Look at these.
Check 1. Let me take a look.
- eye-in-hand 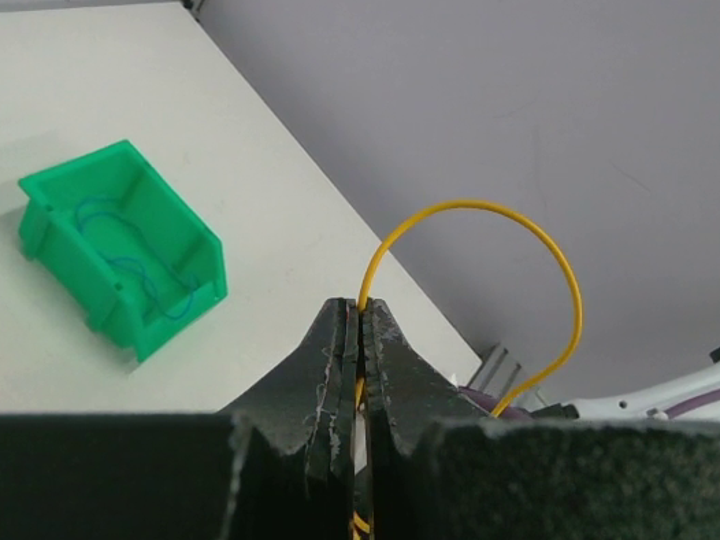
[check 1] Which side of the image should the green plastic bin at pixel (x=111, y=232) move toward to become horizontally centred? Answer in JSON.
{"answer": "right"}
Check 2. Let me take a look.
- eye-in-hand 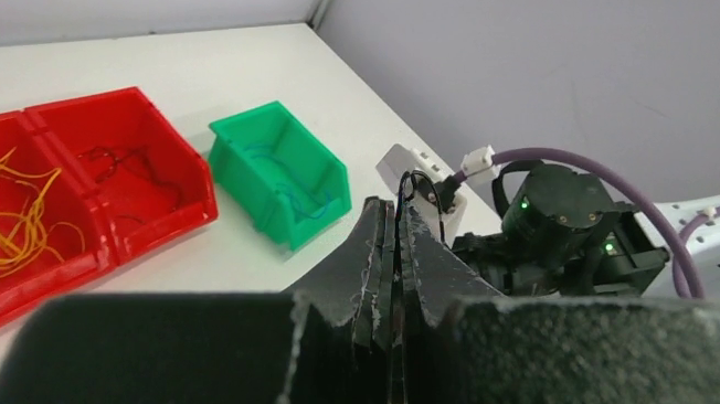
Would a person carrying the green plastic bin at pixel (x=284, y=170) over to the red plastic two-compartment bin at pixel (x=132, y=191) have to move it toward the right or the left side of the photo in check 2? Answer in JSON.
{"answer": "left"}
